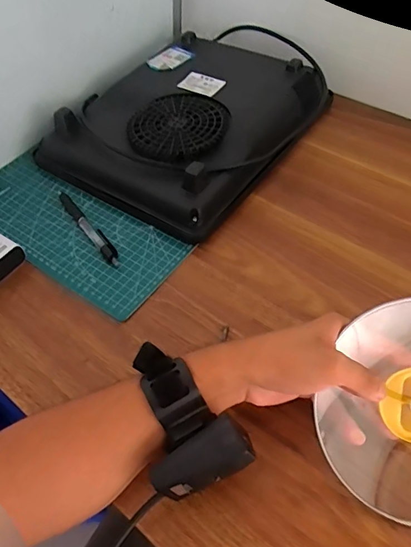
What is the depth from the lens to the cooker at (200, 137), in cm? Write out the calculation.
Edges: (271, 30), (108, 204)
Real size parallel to the image plane ~ 32.2 cm
Size in the image = sqrt((271 - 108)**2 + (204 - 30)**2) = 238 px
Focal length ~ 430 px
Distance = focal length * real size / size in the image = 430 * 32.2 / 238 = 58.2 cm
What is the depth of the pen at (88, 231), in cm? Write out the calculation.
Edges: (60, 192), (119, 265)
Real size parallel to the image plane ~ 10.7 cm
Size in the image = sqrt((119 - 60)**2 + (265 - 192)**2) = 94 px
Distance = focal length * real size / size in the image = 430 * 10.7 / 94 = 48.9 cm
